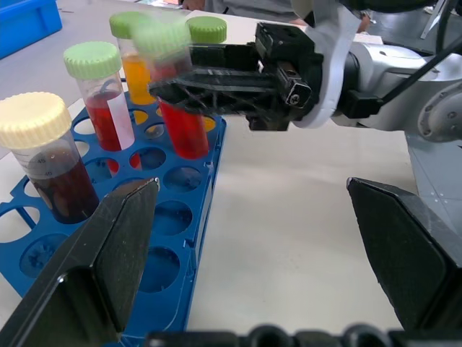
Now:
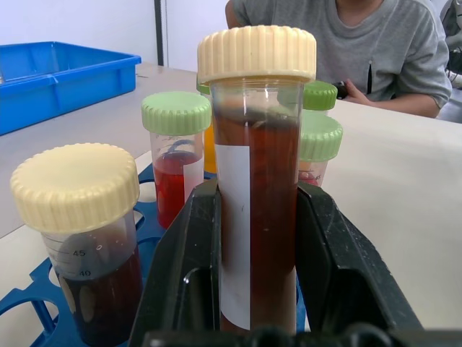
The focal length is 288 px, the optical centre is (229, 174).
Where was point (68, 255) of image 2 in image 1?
[34, 163]
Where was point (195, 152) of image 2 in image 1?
[114, 90]
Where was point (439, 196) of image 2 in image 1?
hidden
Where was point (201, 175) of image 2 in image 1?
[125, 107]
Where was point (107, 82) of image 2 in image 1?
[30, 23]
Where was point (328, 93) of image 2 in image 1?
[216, 30]
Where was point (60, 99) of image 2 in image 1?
out of view
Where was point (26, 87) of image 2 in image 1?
out of view
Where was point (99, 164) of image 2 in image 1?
[40, 105]
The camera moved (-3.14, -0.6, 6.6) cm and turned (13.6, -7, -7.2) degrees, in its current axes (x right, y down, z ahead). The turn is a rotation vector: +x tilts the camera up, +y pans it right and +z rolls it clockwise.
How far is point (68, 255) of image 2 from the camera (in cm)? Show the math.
Match in image 1: (34, 163)
Lens distortion: small
Without the rotation = (34, 163) rotated by (-13.6, 7, 7.2) degrees = (79, 209)
Shift in y = 209 - 255 = -46 px
Pixels from centre = 209 - 174 = 35 px
Depth = (focal length · move down - pixels from centre · move ahead) / shift = (288 · (-0.6) - 35 · 6.6) / (-46) = (-172.8 - 231) / (-46) = -403.8 / (-46) = 8.8 cm
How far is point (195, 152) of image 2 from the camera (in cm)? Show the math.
Match in image 1: (114, 90)
Lens distortion: small
Without the rotation = (114, 90) rotated by (-13.6, 7, 7.2) degrees = (163, 152)
Shift in x = 163 - 195 = -32 px
Pixels from centre = 163 - 229 = -66 px
Depth = (focal length · move right - pixels from centre · move ahead) / shift = (288 · (-3.14) - (-66) · 6.6) / (-32) = (-904.32 - (-435.6)) / (-32) = -468.72 / (-32) = 14.6 cm
